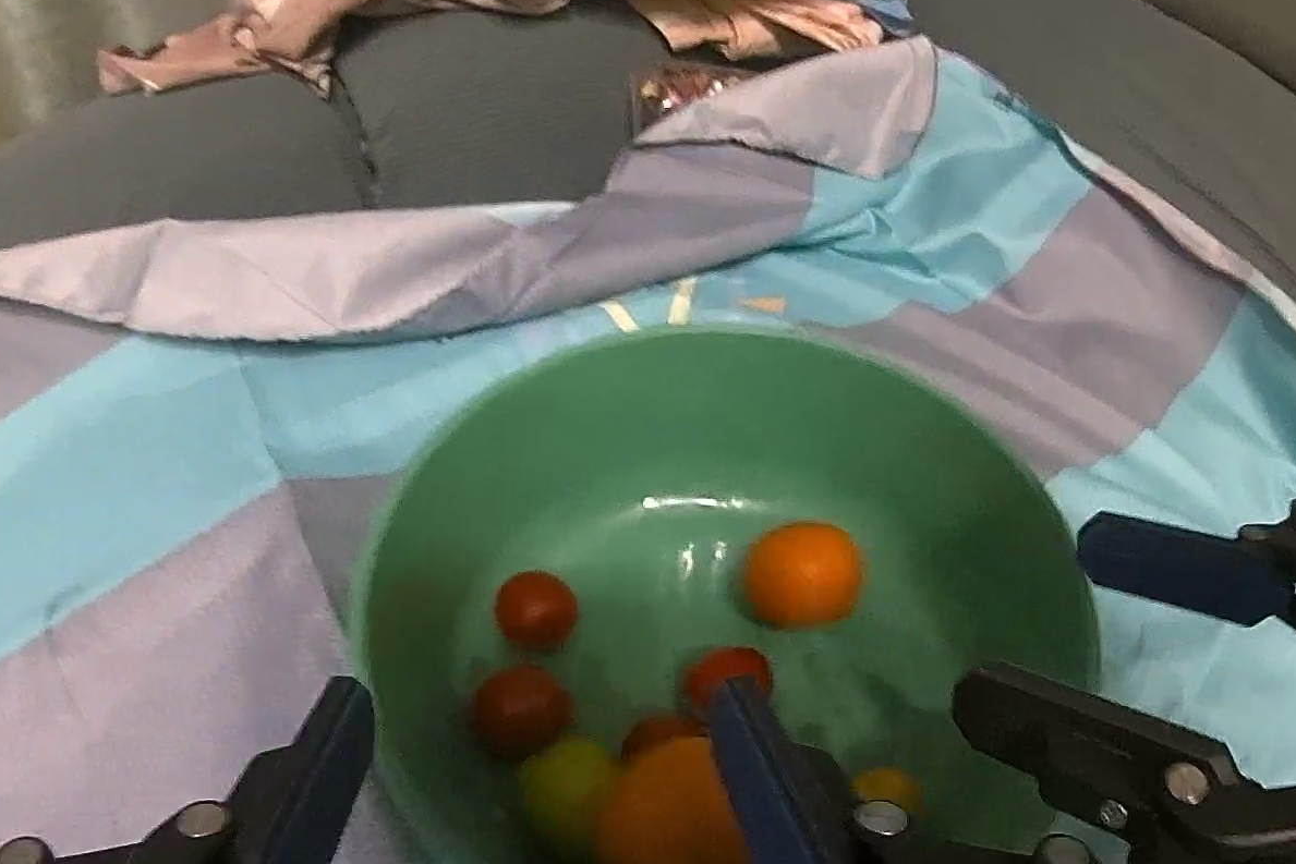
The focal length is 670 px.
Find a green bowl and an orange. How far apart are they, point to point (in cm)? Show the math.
Green bowl: pixel (628, 466), depth ≈ 25.2 cm
Orange: pixel (803, 570), depth ≈ 21.0 cm
Difference in the image plane ≈ 6.5 cm
Depth difference = 25.2 - 21.0 = 4.2 cm
Straight-line distance = sqrt(difference in the image plane^2 + depth difference^2) = sqrt(6.5^2 + 4.2^2) = 7.7 cm
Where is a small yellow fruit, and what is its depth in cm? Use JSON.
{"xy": [561, 786], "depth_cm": 17.4}
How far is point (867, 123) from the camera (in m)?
0.423
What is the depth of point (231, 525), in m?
0.252
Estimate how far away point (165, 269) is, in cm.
36.2
